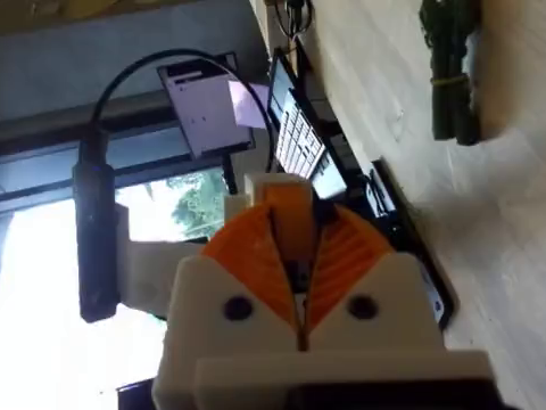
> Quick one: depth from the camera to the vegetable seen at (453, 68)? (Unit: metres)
0.28 meters
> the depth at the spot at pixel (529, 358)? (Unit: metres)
0.28 meters
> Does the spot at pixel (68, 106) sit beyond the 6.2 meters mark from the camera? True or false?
false
